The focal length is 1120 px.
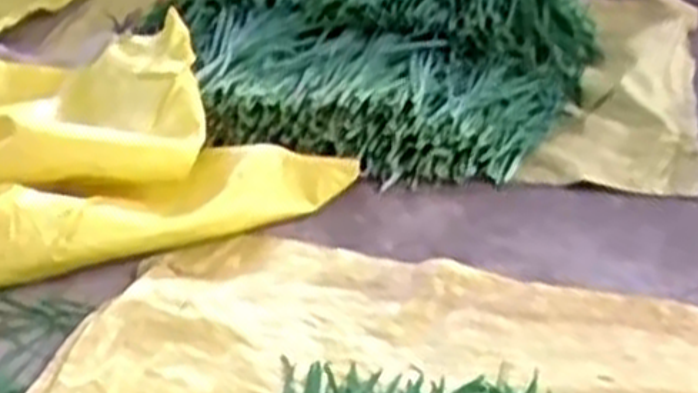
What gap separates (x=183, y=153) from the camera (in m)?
1.25

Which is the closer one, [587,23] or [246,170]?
[246,170]

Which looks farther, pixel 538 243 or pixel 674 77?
pixel 674 77

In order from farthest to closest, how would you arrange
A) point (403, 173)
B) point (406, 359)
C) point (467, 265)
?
point (403, 173) > point (467, 265) > point (406, 359)

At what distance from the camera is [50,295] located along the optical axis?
47.07 inches

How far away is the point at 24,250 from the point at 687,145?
0.78m

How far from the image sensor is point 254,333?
110.5cm

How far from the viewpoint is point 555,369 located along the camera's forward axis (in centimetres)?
105.6

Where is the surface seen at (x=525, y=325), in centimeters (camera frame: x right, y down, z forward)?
(17.7, 12.9, 112.6)

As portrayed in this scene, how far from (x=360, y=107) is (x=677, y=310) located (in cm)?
43.0

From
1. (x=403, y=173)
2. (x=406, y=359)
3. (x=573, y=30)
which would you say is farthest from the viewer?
(x=573, y=30)

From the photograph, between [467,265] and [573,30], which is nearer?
[467,265]

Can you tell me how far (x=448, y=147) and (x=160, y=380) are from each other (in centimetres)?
45.0

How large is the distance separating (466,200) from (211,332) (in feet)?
1.15

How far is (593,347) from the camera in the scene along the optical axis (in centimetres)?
109.2

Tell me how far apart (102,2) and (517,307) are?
93.5cm

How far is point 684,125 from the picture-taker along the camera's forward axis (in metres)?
1.36

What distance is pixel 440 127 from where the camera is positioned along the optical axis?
131.5 cm

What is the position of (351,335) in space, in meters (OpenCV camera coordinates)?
(0.003, 0.136, 1.098)

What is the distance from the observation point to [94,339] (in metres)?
1.09

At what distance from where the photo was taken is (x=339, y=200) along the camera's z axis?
129.7 centimetres

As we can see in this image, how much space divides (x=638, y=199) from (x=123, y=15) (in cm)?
82.4

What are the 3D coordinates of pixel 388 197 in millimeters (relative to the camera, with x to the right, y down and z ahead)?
(46, 2, 1300)
